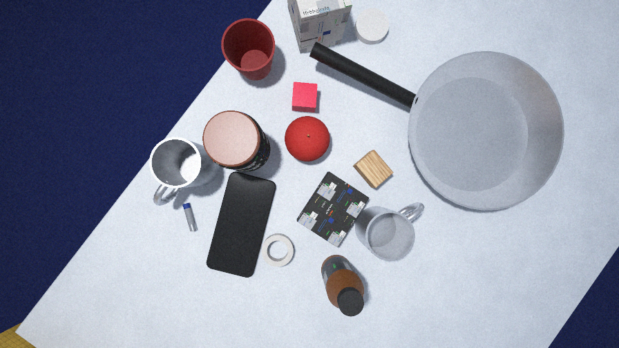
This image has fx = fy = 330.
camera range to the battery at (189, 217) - 0.51 meters.
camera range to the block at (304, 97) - 0.49 meters.
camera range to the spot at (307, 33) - 0.46 meters.
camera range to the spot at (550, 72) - 0.55 meters.
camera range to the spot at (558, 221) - 0.54 meters.
